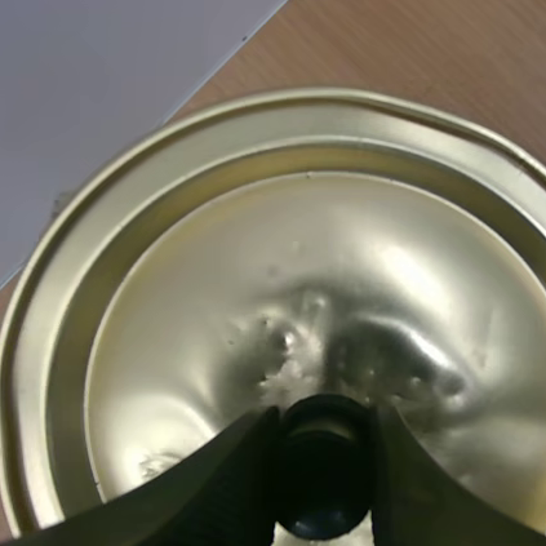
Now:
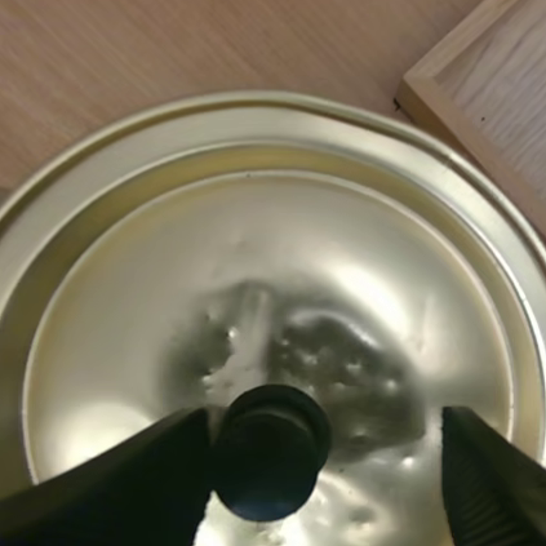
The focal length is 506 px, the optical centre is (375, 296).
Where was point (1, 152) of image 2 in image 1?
hidden
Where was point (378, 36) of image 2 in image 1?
out of view
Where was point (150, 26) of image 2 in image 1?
hidden
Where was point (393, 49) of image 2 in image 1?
out of view
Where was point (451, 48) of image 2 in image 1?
out of view
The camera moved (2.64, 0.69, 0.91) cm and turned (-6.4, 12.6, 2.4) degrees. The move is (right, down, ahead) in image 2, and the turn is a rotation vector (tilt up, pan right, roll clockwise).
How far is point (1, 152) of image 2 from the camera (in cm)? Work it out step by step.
In image 1: hidden, so can't triangulate
Estimated depth ≈ 19.4 cm
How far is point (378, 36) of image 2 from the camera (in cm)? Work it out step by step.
In image 1: out of view, so can't triangulate
Estimated depth ≈ 20.1 cm
